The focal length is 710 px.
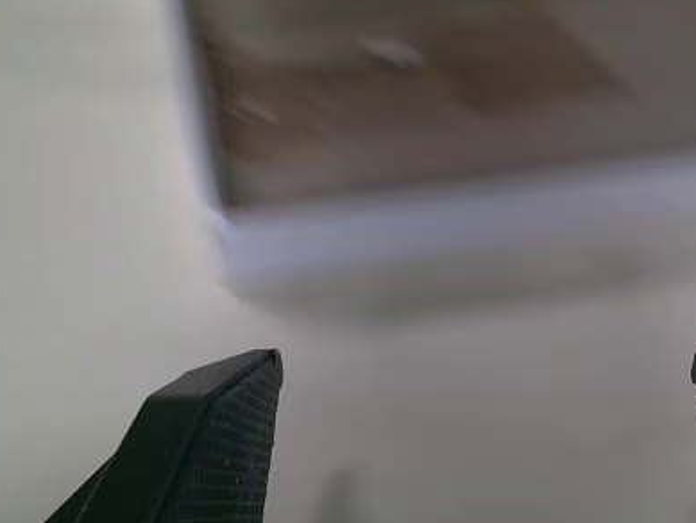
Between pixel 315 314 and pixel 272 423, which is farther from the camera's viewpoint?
pixel 315 314

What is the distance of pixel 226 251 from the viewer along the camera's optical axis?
0.472ft

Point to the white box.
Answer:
(526, 65)

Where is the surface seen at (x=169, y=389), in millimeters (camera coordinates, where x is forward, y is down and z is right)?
(79, 14, -19)

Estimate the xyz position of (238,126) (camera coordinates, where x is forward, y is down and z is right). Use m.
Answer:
(0.160, -0.029, -0.023)

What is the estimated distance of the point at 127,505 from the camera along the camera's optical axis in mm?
63

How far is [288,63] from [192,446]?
0.119 meters

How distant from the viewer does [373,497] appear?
0.116 meters

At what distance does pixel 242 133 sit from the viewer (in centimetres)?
15.9

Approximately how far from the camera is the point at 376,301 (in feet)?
0.454

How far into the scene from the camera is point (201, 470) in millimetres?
71

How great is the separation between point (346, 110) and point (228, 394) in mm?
99

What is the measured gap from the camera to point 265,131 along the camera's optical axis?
6.31 inches

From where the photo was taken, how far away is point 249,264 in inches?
5.61

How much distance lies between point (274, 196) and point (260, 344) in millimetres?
35

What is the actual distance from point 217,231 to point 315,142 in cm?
3.1
